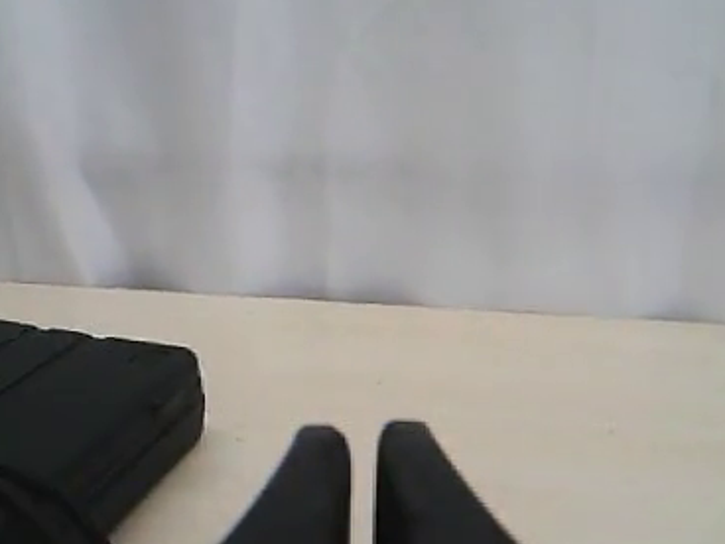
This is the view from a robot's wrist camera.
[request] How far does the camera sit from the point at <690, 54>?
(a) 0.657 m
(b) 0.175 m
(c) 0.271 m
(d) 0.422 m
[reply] (a)
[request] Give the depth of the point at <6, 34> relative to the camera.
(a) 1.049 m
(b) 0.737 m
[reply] (b)
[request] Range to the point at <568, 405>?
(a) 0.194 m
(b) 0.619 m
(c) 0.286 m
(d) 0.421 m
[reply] (b)
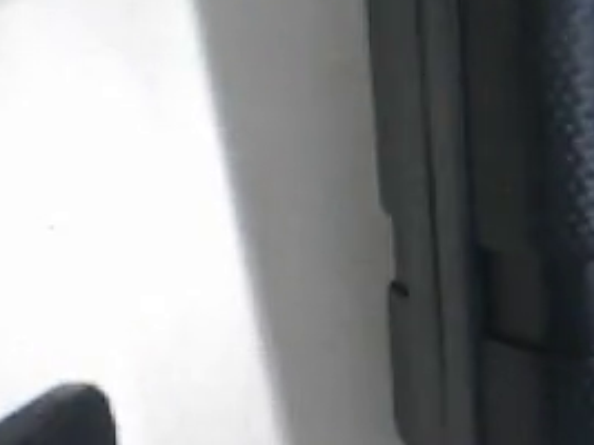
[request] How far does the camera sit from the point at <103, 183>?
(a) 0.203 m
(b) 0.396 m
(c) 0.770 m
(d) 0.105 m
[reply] (a)
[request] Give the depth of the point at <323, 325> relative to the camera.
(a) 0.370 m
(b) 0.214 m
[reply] (b)
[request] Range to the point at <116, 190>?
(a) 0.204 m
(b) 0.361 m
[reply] (a)
